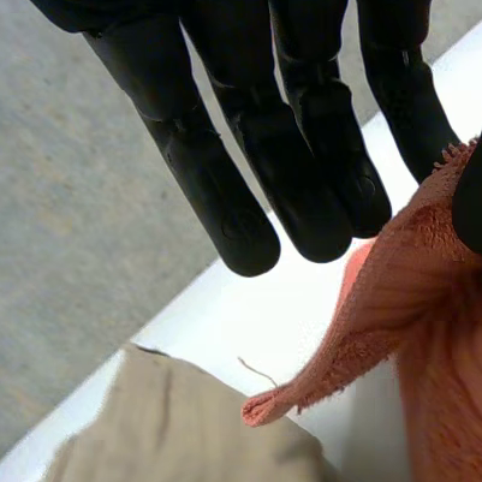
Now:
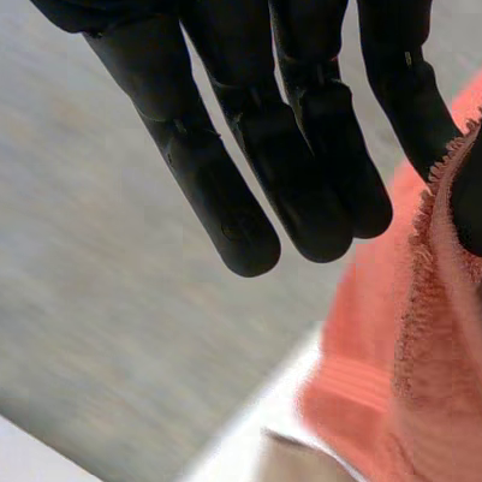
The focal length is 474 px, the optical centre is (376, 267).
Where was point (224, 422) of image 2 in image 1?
[80, 374]
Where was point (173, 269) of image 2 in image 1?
[24, 188]
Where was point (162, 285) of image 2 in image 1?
[7, 206]
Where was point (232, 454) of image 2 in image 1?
[87, 405]
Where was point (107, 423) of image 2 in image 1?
out of view
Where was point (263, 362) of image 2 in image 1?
[134, 307]
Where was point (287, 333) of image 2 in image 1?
[165, 276]
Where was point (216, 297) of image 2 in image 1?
[79, 227]
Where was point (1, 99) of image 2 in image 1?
out of view
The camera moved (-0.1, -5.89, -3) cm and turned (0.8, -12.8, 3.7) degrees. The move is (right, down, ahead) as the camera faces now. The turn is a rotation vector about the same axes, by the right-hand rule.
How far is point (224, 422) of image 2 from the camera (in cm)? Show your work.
Match in image 1: (80, 374)
Lens distortion: small
Corrected for the turn = (80, 374) rotated by (-0.8, 12.8, -3.7) degrees = (217, 384)
Disparity in y = 384 - 422 = -38 px
Pixels from centre = 384 - 267 = 117 px
Depth = (focal length × move down - pixels from centre × move ahead) / disparity = (474 × (-5.89) - 117 × (-3)) / (-38) = (-2791.86 - (-351)) / (-38) = -2440.86 / (-38) = 64.2 cm
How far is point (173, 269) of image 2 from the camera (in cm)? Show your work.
Match in image 1: (24, 188)
Lens distortion: small
Corrected for the turn = (24, 188) rotated by (-0.8, 12.8, -3.7) degrees = (164, 221)
Disparity in y = 221 - 269 = -48 px
Pixels from centre = 221 - 267 = -46 px
Depth = (focal length × move down - pixels from centre × move ahead) / disparity = (474 × (-5.89) - (-46) × (-3)) / (-48) = (-2791.86 - 138) / (-48) = -2929.86 / (-48) = 61.0 cm
